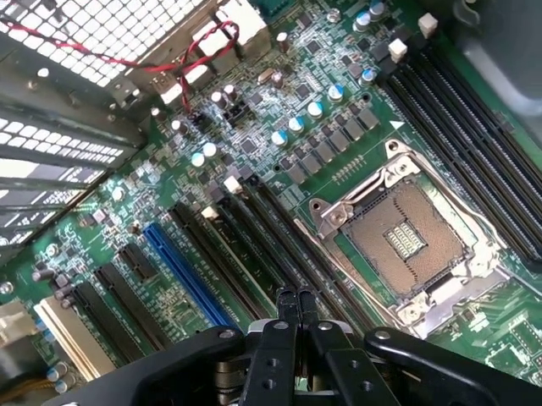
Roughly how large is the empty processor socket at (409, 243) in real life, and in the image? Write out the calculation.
Physical size ≈ 5.8 cm
Endpoints: (373, 201), (438, 277)
Apparent size = √((438 - 373)² + (277 - 201)²) = 100 px
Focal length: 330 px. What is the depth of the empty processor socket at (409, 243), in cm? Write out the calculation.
Depth = focal length · physical size / apparent size = 330 · 5.8 / 100 = 19.1 cm
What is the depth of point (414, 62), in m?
0.186
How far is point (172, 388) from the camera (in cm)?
8.5
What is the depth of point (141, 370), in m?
0.083
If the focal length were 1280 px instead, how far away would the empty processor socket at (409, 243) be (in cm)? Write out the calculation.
Depth = focal length · physical size / apparent size = 1280 · 5.8 / 100 = 74.2 cm
